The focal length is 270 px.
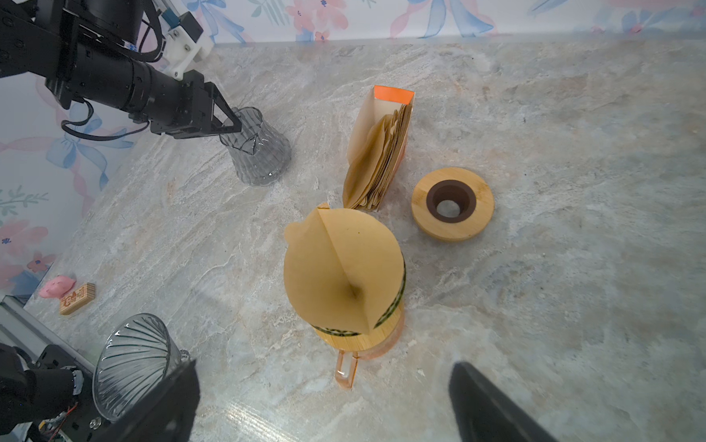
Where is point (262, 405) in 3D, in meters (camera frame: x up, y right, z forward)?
(-0.222, -0.118, 0.331)

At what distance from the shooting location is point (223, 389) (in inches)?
13.63

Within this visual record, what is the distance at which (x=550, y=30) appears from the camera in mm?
509

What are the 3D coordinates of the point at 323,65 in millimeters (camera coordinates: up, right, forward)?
(315, -68, 579)

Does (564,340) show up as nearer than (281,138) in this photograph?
Yes

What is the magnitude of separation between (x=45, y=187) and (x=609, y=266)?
98.0cm

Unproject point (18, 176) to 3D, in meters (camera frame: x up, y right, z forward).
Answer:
(0.085, -0.679, 0.471)

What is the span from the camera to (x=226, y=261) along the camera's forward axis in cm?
42.6

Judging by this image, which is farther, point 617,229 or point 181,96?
point 617,229

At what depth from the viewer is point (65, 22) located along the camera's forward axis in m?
0.219

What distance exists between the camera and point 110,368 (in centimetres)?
30.8

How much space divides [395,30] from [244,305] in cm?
58.7

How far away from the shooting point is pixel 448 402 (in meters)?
0.306

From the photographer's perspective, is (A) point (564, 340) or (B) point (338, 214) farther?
(A) point (564, 340)

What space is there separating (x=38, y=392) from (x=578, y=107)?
847 mm

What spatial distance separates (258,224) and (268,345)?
182 mm

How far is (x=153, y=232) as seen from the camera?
1.571ft

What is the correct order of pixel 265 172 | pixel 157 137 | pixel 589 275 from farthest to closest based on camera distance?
pixel 157 137, pixel 265 172, pixel 589 275

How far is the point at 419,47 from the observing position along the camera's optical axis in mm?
543

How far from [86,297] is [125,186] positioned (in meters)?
0.235

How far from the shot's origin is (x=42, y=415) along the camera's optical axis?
0.327 m

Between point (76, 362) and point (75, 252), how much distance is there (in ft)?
0.742

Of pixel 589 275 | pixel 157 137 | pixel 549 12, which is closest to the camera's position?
pixel 589 275
